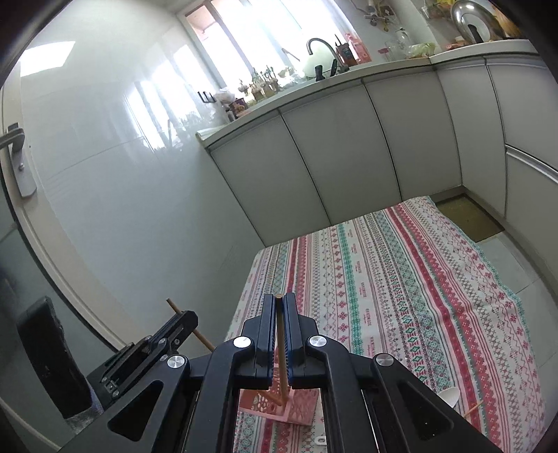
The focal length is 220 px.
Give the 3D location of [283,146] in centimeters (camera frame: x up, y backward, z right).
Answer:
(45.5, -91.8, 1.3)

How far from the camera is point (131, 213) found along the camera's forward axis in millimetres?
511

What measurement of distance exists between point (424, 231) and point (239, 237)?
0.81 m

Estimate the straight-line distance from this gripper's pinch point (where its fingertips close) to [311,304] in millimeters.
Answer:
347

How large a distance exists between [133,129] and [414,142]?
1.19 meters

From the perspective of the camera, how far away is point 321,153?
35.80 inches

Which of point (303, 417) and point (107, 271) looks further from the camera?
point (107, 271)

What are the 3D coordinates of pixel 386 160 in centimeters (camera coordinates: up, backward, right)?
(40.4, -87.2, 50.3)

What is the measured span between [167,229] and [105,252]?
0.25m

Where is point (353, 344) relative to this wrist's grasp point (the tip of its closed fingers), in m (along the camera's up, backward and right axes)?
(-0.134, -0.196, 0.123)

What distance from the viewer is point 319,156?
3.021 feet

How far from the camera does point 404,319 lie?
0.32 metres

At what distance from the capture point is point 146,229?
552mm

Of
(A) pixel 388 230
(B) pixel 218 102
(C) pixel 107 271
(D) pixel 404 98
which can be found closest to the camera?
(C) pixel 107 271

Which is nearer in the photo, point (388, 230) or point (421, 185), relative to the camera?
point (388, 230)

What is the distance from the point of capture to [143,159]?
58.1cm

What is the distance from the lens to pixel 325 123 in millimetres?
826

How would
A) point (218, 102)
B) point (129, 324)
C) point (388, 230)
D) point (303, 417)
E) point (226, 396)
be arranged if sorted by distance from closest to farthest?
point (226, 396)
point (303, 417)
point (129, 324)
point (388, 230)
point (218, 102)

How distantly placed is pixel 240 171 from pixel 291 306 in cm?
101.7

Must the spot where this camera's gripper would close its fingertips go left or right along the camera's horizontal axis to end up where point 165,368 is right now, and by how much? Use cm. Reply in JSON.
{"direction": "left", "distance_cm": 4.2}

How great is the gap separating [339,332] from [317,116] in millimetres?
857

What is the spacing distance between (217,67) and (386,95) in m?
1.34

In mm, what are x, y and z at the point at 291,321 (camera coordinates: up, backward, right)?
(-35, -94, 5)

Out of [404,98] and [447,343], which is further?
[404,98]

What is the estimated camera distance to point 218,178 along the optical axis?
1.01 meters

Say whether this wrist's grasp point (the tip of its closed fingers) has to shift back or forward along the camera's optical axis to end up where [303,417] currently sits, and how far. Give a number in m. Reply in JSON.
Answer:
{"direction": "forward", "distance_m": 0.098}

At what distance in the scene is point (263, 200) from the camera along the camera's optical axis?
1.10 meters
